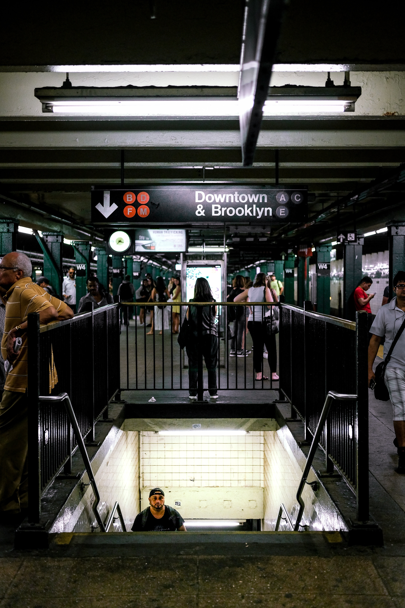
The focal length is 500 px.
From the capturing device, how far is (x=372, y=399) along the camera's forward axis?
7547 millimetres

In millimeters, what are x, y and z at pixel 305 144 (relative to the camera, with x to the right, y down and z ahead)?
(1300, -2010, 6340)

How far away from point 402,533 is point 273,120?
4565 millimetres

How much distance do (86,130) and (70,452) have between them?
162 inches

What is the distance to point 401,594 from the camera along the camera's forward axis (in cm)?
263

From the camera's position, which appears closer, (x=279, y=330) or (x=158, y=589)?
(x=158, y=589)

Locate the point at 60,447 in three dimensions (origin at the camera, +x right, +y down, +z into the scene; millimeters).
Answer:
(-1122, 1130, 3969)

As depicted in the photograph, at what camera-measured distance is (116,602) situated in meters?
2.60

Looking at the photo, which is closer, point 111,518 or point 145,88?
point 145,88

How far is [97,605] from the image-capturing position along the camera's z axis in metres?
2.57

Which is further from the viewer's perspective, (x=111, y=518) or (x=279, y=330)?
(x=279, y=330)

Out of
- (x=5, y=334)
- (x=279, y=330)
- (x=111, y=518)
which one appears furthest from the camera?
(x=279, y=330)

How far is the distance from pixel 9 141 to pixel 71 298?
853 cm

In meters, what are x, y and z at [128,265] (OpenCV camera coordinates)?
(-3.67, -1.89, 24.88)

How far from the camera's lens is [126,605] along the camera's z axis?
258cm

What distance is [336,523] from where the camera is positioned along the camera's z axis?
11.5ft

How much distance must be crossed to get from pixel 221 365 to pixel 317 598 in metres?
7.34

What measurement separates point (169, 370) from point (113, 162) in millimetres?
3868

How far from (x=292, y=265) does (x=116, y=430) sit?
2347 cm

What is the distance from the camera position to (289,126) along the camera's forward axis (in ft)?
20.6

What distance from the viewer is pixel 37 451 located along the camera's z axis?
10.6 ft

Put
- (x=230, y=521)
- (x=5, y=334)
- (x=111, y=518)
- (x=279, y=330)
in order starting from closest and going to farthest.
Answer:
(x=5, y=334) → (x=111, y=518) → (x=279, y=330) → (x=230, y=521)

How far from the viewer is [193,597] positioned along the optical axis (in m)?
2.63
